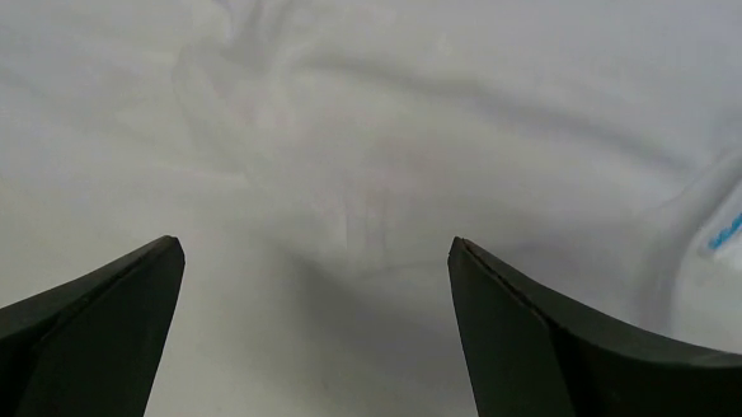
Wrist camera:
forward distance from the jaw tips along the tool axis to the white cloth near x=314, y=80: 89 mm
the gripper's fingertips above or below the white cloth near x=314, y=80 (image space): below
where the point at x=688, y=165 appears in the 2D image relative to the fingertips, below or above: above
